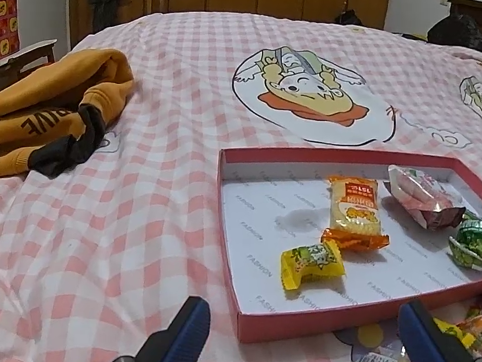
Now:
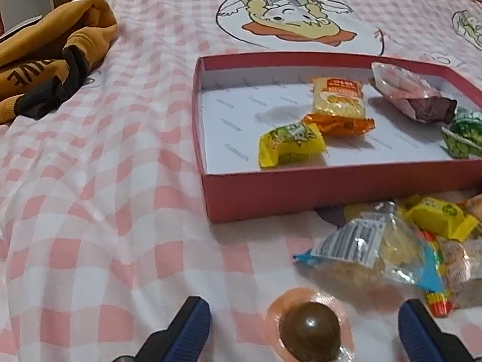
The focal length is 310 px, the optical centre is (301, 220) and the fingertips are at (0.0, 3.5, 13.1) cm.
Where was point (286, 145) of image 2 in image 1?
[309, 268]
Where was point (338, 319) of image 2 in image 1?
out of view
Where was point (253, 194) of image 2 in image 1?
[279, 323]
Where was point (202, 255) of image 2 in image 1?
out of view
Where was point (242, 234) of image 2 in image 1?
[268, 355]
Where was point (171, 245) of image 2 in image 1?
out of view
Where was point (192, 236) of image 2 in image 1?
[225, 359]
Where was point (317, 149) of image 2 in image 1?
[337, 272]
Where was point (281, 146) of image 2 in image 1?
[304, 269]
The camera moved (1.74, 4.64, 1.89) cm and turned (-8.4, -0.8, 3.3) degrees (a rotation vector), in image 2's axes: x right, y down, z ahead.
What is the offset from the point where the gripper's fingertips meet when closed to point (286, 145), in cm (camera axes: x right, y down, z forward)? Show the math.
Same point in image 1: (309, 268)
Lens distortion: small
With the camera's turn undone = (309, 268) rotated by (8.4, 0.8, -3.3) degrees = (315, 222)
Disparity in y = 222 - 145 = 77 px
Pixels from centre = 222 - 220 = 2 px
Depth = (focal length · move down - pixels from centre · move ahead) / disparity = (310 · 4.64 - 2 · 1.89) / 77 = (1438.4 - 3.78) / 77 = 1434.62 / 77 = 18.6 cm
Right of the camera = (x - centre x) · depth / focal length = (286 - 301) · 18.6 / 310 = -0.9 cm
Down from the camera = (y - centre y) · depth / focal length = (145 - 220) · 18.6 / 310 = -4.5 cm
Offset = (right, down, depth) - fingertips = (-0.9, -4.5, 18.6) - (0.0, 3.5, 13.1) = (-0.9, -8.0, 5.5) cm
Is that point where the fingertips would close? no
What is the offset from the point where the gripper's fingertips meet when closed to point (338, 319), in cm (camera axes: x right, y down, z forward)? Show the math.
Same point in image 1: out of view, so can't triangulate
Estimated depth ≈ 13.4 cm
Right of the camera ≈ 1.7 cm
Down from the camera ≈ 4.5 cm
Offset = (right, down, depth) - fingertips = (1.7, 4.5, 13.4) - (0.0, 3.5, 13.1) = (1.7, 1.0, 0.3) cm
Is that point where the fingertips would close? maybe
